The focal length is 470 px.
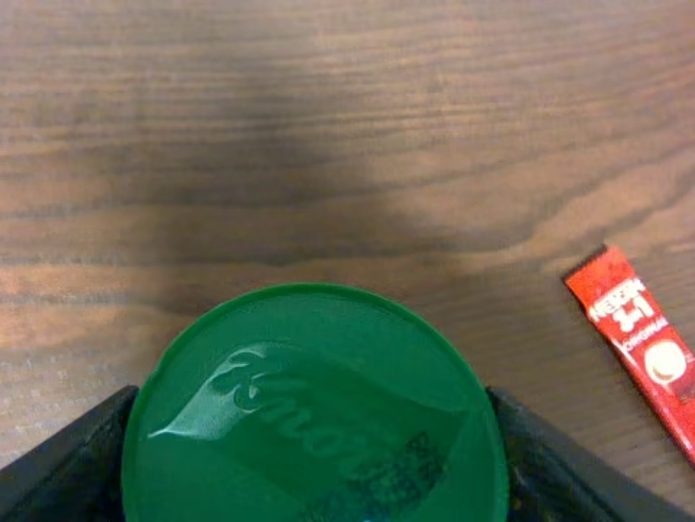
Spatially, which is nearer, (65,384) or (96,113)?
(65,384)

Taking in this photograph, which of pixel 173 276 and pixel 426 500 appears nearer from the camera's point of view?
pixel 426 500

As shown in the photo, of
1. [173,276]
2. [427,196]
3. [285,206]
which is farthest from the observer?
[427,196]

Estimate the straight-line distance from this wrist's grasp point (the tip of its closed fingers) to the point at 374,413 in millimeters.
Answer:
24

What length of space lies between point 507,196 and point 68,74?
206mm

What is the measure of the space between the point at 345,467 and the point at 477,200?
0.18m

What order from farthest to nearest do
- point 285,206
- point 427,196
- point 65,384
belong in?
1. point 427,196
2. point 285,206
3. point 65,384

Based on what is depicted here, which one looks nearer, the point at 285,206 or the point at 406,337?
the point at 406,337

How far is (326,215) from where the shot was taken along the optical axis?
0.20 metres

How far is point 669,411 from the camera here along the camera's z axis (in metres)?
0.21

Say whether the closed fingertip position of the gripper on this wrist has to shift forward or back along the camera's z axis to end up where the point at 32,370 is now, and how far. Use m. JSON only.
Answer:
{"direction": "forward", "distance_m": 0.060}

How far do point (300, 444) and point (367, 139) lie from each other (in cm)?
17.1

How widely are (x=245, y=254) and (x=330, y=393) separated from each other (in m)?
0.12

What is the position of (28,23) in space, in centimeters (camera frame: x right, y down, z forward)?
(-13.8, -10.3, 19.1)

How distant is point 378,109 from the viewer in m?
0.23

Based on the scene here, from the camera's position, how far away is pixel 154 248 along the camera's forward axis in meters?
0.18

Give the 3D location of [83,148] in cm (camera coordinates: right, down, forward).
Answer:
(-10.7, -4.6, 18.2)

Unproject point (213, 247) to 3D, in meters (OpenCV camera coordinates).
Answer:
(-0.054, -0.006, 0.185)

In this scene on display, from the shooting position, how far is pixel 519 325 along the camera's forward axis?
0.702ft

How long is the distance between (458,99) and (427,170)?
4.7cm

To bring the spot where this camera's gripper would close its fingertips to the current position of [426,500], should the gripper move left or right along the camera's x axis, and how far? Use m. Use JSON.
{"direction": "right", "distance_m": 0.020}

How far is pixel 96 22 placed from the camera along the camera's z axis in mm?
200

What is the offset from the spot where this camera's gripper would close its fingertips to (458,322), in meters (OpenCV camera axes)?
(0.055, -0.008, 0.112)

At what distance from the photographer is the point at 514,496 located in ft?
0.25

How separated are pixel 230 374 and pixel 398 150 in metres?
0.17

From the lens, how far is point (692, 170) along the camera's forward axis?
0.27 m

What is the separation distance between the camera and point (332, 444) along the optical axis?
74mm
